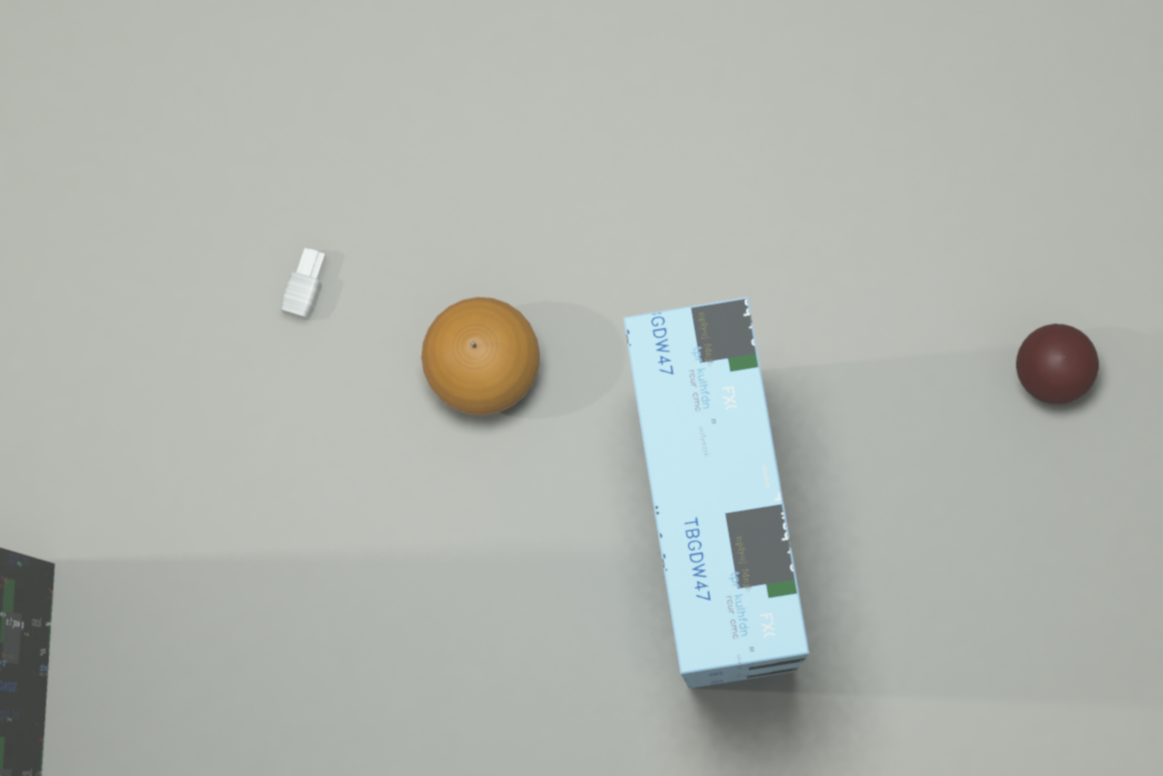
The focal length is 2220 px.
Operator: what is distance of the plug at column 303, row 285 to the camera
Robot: 121.4cm
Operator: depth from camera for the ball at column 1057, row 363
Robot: 115.2cm
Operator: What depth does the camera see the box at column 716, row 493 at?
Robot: 99.7cm
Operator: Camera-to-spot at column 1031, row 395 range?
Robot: 117.3cm
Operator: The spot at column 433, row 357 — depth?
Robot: 116.6cm
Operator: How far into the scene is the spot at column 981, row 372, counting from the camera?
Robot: 119.6cm
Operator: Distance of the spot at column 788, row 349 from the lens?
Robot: 120.5cm
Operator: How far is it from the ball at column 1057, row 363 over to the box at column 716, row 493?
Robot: 24.9cm
